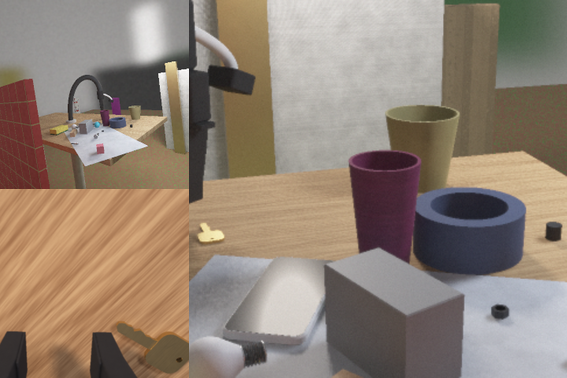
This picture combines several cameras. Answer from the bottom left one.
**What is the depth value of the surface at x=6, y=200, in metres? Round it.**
0.12 metres.

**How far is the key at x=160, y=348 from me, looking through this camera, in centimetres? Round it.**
16 centimetres.

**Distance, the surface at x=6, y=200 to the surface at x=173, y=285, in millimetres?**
100 millimetres.

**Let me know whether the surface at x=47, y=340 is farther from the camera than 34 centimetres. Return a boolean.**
False

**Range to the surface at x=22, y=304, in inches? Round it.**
6 inches.

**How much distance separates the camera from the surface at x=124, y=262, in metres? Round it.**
0.14 metres.

